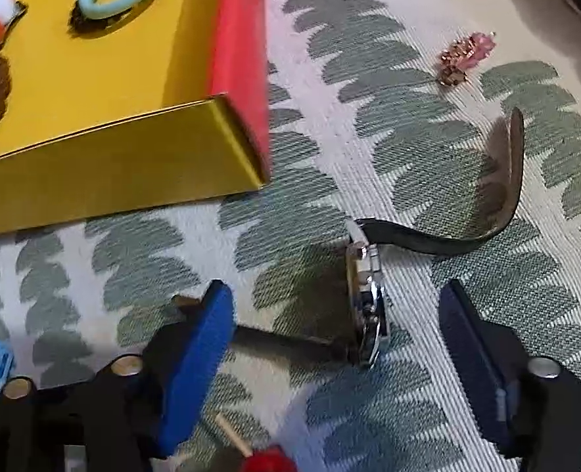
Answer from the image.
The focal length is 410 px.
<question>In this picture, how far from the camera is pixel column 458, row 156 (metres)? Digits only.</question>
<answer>0.152</answer>
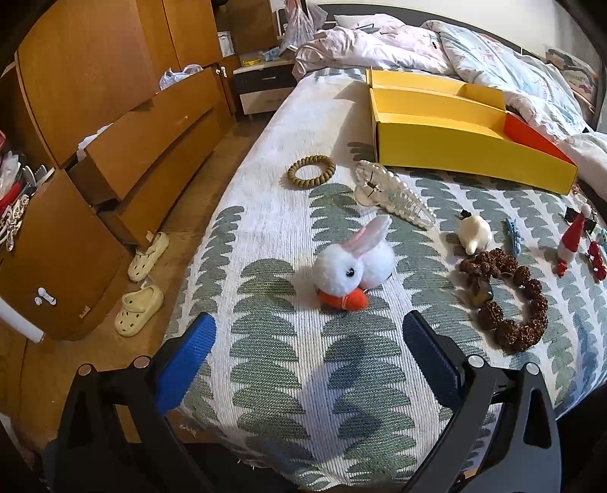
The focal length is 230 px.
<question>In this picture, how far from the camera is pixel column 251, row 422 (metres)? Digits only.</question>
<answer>0.107</answer>
